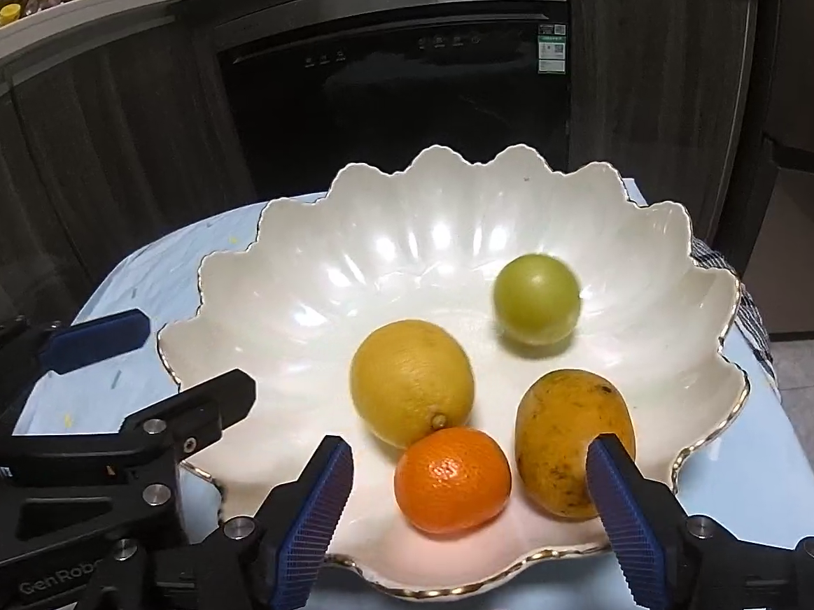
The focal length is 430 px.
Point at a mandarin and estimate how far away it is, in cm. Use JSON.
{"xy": [453, 479], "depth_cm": 14.3}
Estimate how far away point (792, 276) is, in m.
0.702
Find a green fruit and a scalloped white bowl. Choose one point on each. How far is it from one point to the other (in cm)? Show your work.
Green fruit: pixel (534, 289), depth: about 20.8 cm
Scalloped white bowl: pixel (418, 242), depth: about 30.0 cm
Offset across the image: about 8.0 cm
Depth offset = 30.0 - 20.8 = 9.2 cm
Straight-line distance = sqrt(offset across the image^2 + depth offset^2) = sqrt(8.0^2 + 9.2^2) = 12.2 cm
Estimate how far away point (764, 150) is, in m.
0.573
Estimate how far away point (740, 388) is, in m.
0.132
